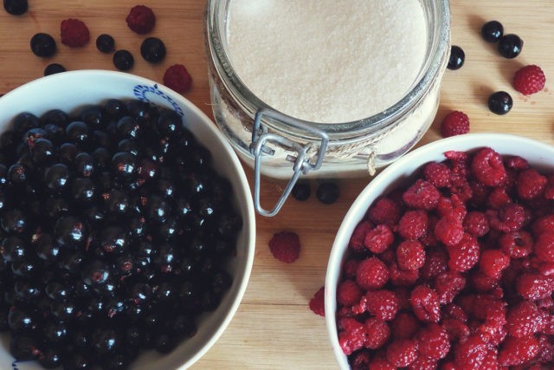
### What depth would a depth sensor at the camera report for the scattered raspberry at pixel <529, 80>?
~54.3cm

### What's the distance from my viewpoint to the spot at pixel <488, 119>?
~55.4cm

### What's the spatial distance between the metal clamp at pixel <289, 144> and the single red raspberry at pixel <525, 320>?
~14.6cm

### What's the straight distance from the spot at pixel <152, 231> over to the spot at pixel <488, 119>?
~20.3cm

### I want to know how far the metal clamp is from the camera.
~43.8cm

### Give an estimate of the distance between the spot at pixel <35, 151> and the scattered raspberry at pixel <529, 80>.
~27.2cm

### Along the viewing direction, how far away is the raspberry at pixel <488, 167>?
~50.1cm

